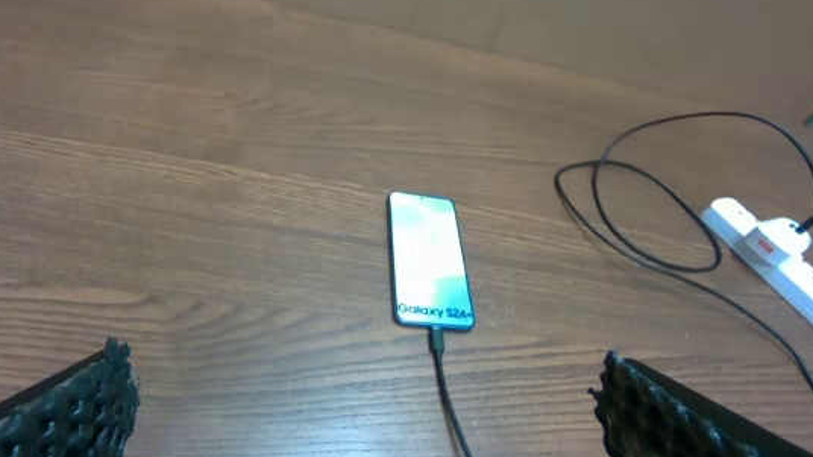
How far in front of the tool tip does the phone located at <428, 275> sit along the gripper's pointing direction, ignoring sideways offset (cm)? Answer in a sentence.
For the fingertips to be even with the phone located at <428, 275>, the arm must advance 32.0 cm.
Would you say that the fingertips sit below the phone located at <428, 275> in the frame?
Yes.
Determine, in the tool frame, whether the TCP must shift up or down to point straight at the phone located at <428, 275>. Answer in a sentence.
In the gripper frame, pointing straight at the phone located at <428, 275> requires the gripper to move down.
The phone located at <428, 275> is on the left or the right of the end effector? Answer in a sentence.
Relative to my fingers, the phone located at <428, 275> is on my right.
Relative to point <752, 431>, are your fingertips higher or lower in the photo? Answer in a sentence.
In the photo, the fingertips appear higher than point <752, 431>.
